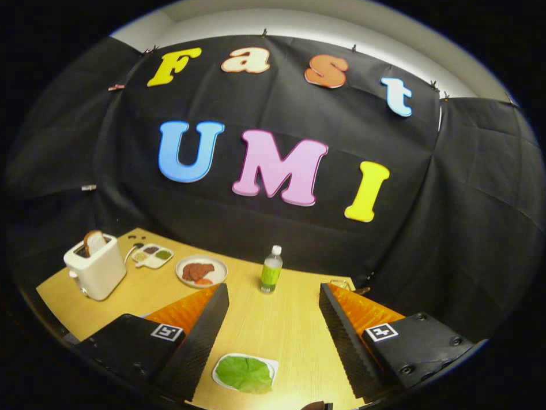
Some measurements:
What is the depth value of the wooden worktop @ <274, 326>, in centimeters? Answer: 44.3
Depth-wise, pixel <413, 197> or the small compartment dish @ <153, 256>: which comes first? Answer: small compartment dish @ <153, 256>
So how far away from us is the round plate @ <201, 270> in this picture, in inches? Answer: 25.1
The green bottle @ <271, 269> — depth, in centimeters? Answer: 57.6
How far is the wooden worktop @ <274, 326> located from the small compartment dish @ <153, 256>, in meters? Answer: 0.568
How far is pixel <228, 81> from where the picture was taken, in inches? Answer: 26.1
